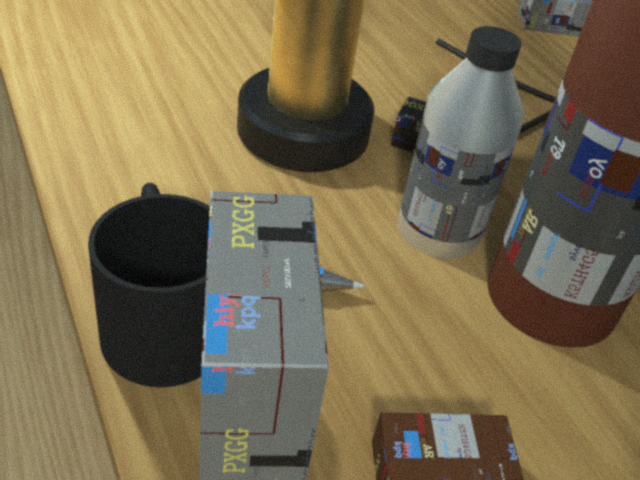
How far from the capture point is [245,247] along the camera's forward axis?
0.277 meters

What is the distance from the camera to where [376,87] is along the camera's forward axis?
0.686m

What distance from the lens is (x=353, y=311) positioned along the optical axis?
0.490m

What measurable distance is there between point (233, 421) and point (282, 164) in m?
0.341

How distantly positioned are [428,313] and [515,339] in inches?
2.22

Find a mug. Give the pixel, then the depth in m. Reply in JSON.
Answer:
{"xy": [156, 256], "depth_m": 0.460}

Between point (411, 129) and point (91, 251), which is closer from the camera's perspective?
point (91, 251)

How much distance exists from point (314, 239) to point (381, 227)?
0.271 m

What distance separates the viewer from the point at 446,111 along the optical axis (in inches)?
18.46

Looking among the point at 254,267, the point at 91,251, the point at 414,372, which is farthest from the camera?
the point at 414,372

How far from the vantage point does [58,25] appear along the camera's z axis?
27.55 inches

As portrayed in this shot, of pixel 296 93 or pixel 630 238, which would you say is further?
pixel 296 93

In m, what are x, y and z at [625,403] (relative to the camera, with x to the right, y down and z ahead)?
(0.181, 0.097, 0.462)

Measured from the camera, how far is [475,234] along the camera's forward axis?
528mm

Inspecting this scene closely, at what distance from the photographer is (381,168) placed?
0.601 metres

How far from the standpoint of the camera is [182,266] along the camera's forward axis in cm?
46.6

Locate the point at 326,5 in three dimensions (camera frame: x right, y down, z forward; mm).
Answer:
(4, -155, 514)

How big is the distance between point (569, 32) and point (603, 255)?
0.441 m
